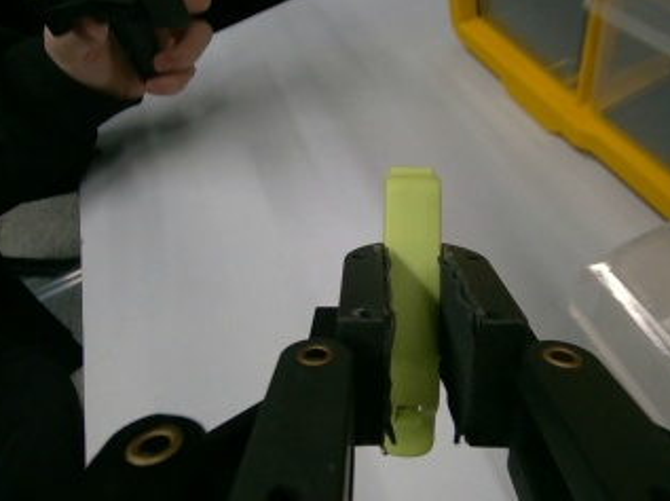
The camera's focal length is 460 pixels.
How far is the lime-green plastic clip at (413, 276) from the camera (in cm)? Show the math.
Actual span ≈ 5.9 cm
Edges: (413, 168), (413, 455)
Apparent span = 455 − 168 = 287 px
Distance = focal length × actual span / apparent span = 460 × 5.9 / 287 = 9.5 cm
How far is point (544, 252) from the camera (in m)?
0.246
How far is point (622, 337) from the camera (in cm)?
12.3
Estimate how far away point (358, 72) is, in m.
0.373
